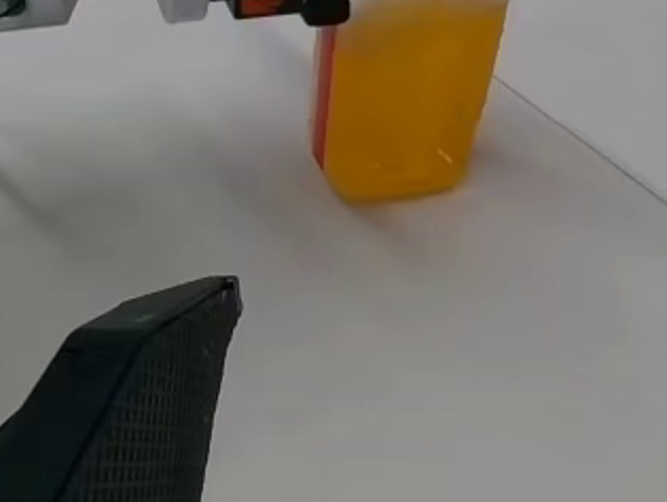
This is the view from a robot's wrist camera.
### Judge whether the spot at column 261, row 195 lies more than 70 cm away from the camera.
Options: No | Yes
No

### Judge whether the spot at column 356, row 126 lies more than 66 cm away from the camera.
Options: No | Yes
No

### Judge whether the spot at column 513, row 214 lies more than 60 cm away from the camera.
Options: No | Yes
No

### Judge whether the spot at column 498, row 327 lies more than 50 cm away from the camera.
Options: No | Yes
No

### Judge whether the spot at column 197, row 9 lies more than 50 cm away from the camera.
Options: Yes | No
No

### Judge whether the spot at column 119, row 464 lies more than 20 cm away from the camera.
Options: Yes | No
No

